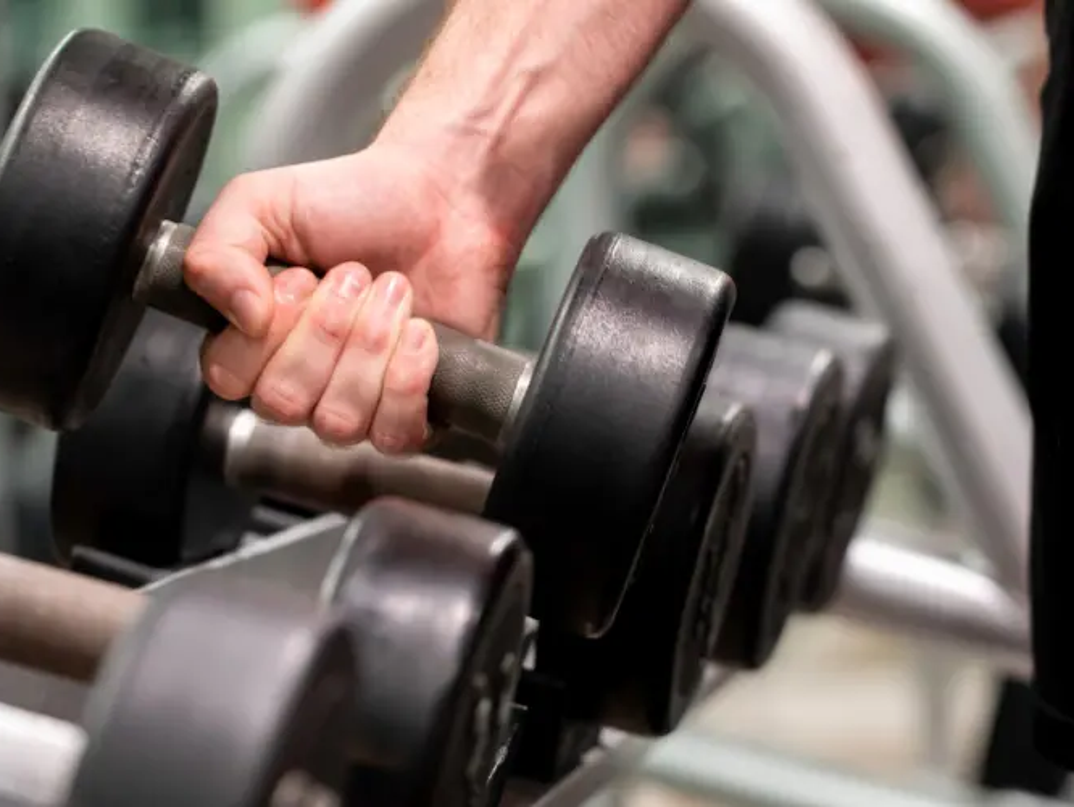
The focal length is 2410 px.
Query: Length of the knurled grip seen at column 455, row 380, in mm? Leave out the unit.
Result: 142
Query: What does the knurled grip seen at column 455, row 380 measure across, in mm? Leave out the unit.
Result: 33
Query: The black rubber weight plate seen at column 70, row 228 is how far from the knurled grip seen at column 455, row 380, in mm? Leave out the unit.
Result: 147
